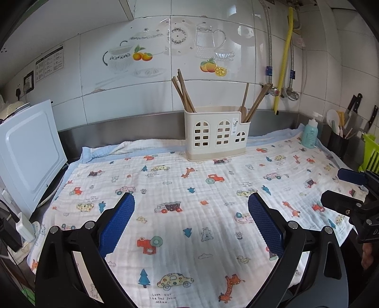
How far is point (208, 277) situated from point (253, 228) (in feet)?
0.39

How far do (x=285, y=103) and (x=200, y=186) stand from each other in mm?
592

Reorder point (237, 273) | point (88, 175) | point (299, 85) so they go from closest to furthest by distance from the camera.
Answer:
point (237, 273) → point (88, 175) → point (299, 85)

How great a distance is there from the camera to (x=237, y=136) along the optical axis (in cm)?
41.4

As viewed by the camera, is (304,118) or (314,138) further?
(304,118)

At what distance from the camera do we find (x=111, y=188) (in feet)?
1.03

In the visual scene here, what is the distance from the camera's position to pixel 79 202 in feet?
0.84

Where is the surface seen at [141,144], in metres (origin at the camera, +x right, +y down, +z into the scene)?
(-0.168, -0.029, 0.467)

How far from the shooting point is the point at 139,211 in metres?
0.26

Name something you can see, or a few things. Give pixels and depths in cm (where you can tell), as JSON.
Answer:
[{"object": "green rack", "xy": [370, 154]}, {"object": "patterned cloth", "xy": [190, 201], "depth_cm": 28.9}, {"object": "cream plastic utensil holder", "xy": [216, 134], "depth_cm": 39.2}]

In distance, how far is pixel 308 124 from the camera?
47.4cm

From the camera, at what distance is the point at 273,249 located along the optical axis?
0.203ft

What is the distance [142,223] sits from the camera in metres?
0.24

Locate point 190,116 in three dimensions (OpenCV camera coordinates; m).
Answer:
(-0.002, -0.091, 0.356)

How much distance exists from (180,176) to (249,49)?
531mm

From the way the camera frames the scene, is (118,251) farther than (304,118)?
No

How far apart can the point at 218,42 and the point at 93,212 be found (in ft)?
2.03

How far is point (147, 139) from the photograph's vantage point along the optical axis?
0.48 m
